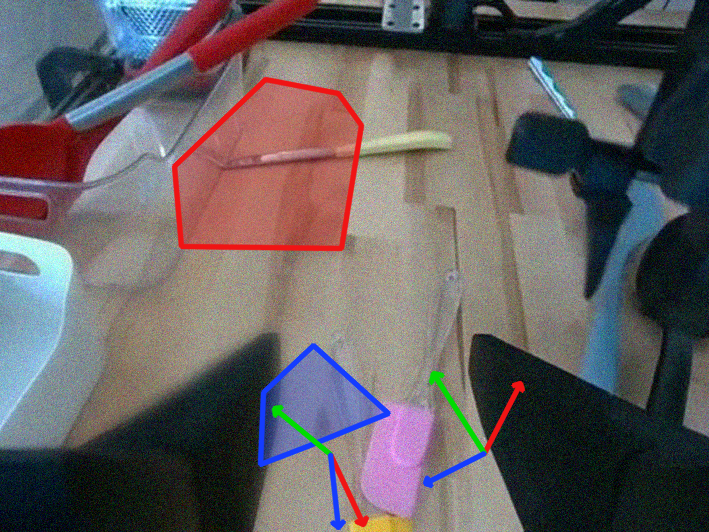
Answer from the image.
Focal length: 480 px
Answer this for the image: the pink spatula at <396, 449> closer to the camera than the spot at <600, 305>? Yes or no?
yes

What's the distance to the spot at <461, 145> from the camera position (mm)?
about 460 mm

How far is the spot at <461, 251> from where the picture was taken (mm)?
about 370 mm

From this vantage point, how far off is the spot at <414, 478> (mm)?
about 253 mm

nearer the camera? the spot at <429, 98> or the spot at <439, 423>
the spot at <439, 423>

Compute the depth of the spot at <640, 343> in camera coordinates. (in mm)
about 323 mm

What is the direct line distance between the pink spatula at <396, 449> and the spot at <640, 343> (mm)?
about 184 mm

